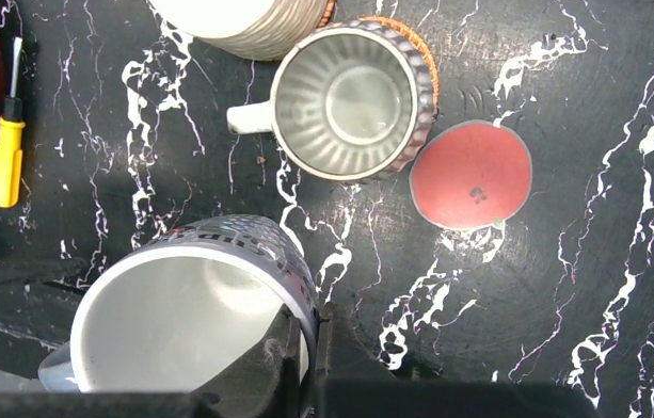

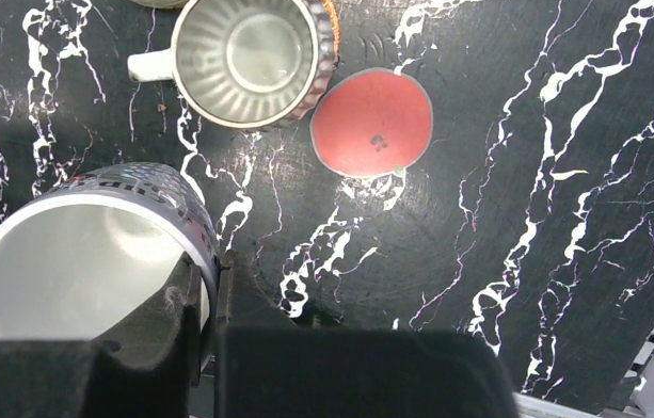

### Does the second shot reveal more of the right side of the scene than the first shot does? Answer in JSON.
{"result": "yes"}

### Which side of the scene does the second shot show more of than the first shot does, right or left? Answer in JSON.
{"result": "right"}

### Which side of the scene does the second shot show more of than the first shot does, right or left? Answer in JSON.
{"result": "right"}

